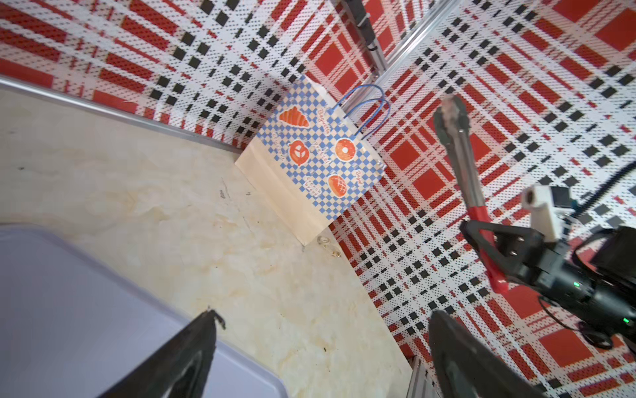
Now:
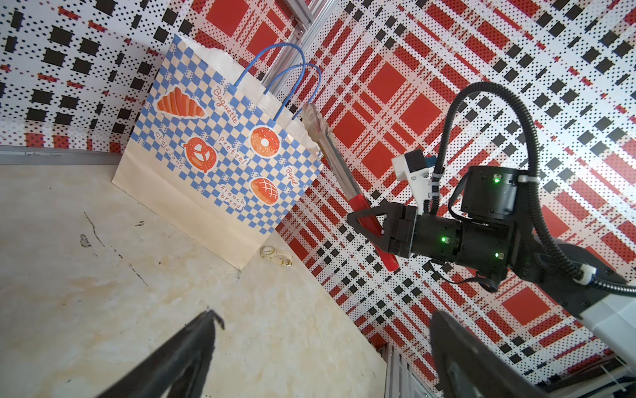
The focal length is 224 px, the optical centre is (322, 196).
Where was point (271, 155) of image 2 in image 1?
[347, 160]
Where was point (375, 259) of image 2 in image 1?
[413, 271]
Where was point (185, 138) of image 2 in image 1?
[291, 140]
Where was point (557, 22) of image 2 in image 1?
[609, 86]
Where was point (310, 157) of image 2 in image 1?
[376, 165]
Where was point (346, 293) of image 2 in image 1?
[382, 299]
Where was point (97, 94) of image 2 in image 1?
[238, 105]
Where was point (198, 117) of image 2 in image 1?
[304, 127]
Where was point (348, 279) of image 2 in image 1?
[385, 286]
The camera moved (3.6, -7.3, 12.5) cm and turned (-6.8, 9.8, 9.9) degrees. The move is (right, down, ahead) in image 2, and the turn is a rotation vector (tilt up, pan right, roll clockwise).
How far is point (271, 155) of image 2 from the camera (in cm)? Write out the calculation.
Same point in image 1: (347, 160)
Lens distortion: small
Corrected for the turn = (347, 160) rotated by (6.8, -9.8, -9.9) degrees = (300, 132)
Parallax in x = 300 − 271 = 29 px
Pixels from centre = 300 − 322 = -22 px
Depth = (focal length × move right − pixels from centre × move ahead) / parallax = (224 × 3.6 − (-22) × 12.5) / 29 = (806.4 − (-275)) / 29 = 1081.4 / 29 = 37.3 cm
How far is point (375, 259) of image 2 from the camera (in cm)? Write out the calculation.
Same point in image 1: (413, 271)
Lens distortion: small
Corrected for the turn = (413, 271) rotated by (6.8, -9.8, -9.9) degrees = (377, 227)
Parallax in y = 227 − 259 = -32 px
Pixels from centre = 227 − 196 = 31 px
Depth = (focal length × move down − pixels from centre × move ahead) / parallax = (224 × (-7.3) − 31 × 12.5) / (-32) = (-1635.2 − 387.5) / (-32) = -2022.7 / (-32) = 63.2 cm
